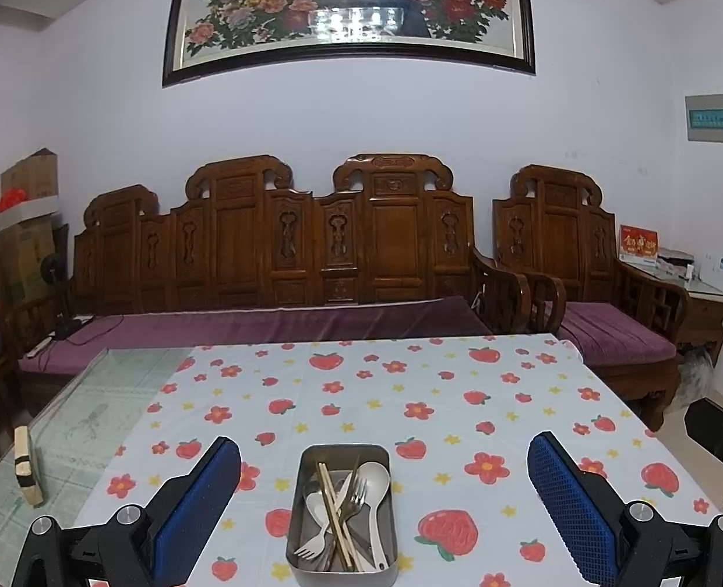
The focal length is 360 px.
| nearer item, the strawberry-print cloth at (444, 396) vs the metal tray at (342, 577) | The metal tray |
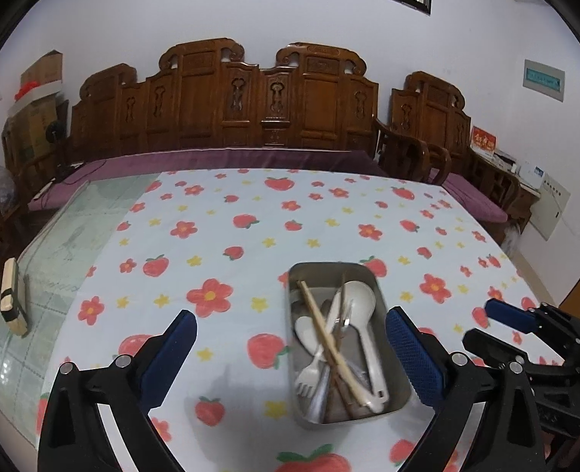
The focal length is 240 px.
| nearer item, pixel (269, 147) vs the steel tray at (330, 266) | The steel tray at (330, 266) |
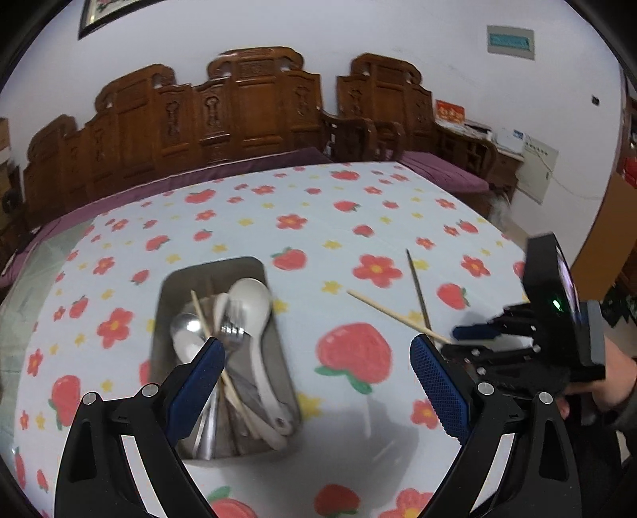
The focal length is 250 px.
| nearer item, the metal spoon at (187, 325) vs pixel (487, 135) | The metal spoon at (187, 325) |
